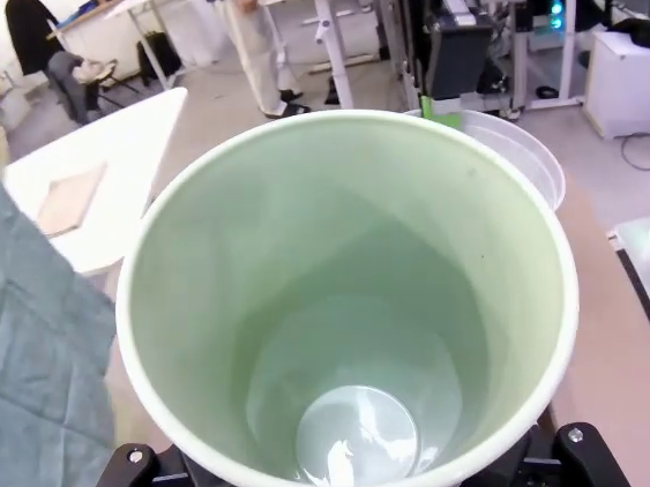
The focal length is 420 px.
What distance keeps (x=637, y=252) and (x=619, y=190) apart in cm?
132.1

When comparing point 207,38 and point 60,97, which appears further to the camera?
point 207,38

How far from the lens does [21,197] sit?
952 mm

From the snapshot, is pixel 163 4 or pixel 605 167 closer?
pixel 605 167

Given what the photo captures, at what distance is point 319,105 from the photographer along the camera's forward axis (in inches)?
95.81

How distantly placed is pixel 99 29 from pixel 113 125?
2956 mm

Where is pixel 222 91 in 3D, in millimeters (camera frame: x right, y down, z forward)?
(-772, -1134, 2939)

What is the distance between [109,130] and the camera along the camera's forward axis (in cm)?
101.2

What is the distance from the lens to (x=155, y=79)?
3.403 meters

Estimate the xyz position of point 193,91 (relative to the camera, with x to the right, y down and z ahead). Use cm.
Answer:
(-105.0, -120.5, 308.0)

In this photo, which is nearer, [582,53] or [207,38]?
[582,53]

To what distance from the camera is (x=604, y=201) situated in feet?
5.102

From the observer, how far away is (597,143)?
1776 millimetres

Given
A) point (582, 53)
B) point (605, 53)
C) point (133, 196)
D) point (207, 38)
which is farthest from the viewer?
point (207, 38)

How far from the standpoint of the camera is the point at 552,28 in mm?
2250

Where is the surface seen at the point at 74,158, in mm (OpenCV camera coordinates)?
(-679, -229, 981)

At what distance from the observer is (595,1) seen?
176.3 cm

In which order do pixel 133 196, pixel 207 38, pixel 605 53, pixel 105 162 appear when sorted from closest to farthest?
pixel 133 196 < pixel 105 162 < pixel 605 53 < pixel 207 38

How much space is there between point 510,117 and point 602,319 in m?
1.861

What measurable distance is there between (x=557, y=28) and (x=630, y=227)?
2386 mm

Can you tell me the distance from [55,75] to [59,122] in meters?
1.107

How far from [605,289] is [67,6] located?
16.584 feet

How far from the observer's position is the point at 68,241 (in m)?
0.764
